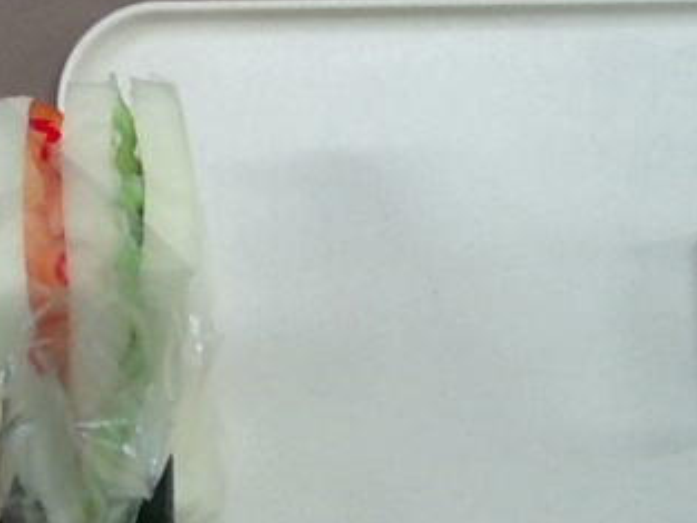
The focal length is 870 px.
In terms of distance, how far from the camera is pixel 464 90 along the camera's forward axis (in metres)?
0.30

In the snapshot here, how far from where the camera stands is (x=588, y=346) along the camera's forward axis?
0.32 metres

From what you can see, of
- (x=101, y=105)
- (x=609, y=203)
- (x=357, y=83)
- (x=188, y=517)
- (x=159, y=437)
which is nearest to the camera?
(x=159, y=437)

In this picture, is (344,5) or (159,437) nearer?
(159,437)

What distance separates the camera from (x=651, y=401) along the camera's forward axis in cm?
32.8

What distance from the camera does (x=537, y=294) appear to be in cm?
31.6

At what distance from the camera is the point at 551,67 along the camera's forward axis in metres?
0.31

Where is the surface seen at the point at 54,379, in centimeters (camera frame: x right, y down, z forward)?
(-5.0, 2.0, 14.3)

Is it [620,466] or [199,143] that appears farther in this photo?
[620,466]

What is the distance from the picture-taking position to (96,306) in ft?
0.49

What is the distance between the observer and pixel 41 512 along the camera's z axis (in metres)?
0.13

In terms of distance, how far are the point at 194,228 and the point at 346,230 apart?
136 millimetres

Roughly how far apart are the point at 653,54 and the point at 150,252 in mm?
220

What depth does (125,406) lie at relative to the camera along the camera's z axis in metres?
0.14

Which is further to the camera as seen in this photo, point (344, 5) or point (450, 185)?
point (450, 185)

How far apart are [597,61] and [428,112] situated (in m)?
0.06

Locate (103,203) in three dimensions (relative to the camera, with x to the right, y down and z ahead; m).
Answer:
(-0.047, -0.011, 0.161)

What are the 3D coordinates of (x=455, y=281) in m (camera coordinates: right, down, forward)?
(0.036, 0.006, 0.310)

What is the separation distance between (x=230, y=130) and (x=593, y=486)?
18.0 centimetres

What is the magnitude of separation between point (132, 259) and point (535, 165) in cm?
18.8

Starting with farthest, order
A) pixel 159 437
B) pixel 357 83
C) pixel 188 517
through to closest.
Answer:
pixel 357 83 > pixel 188 517 > pixel 159 437

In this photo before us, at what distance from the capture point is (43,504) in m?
0.13

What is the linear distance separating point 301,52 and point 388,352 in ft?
0.35
